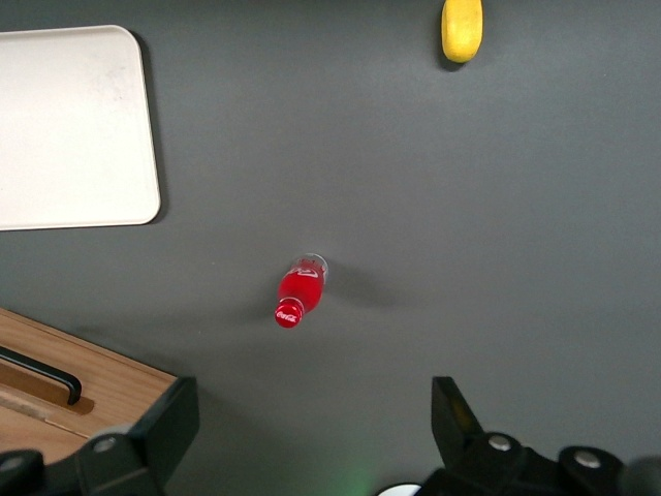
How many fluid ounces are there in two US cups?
Two US cups make 16 US fluid ounces.
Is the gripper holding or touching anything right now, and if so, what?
Nothing that can be seen
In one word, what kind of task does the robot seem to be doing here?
Tidying
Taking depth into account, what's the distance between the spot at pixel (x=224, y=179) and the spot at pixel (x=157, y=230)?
The estimated distance from the spot at pixel (x=157, y=230) to the spot at pixel (x=224, y=179) is 5.2 inches.
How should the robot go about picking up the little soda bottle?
Grip gently around its middle
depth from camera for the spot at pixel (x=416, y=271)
From the viewpoint of this photo, the spot at pixel (x=416, y=271) is 23.5 inches away.
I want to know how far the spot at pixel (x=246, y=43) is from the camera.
Seen from the camera, the spot at pixel (x=246, y=43) lies at a depth of 21.5 inches.
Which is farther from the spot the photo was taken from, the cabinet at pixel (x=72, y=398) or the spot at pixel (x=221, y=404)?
Of the two, the cabinet at pixel (x=72, y=398) and the spot at pixel (x=221, y=404), the farther is the spot at pixel (x=221, y=404).
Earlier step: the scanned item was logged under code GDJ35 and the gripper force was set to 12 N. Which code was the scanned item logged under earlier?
GDJ35
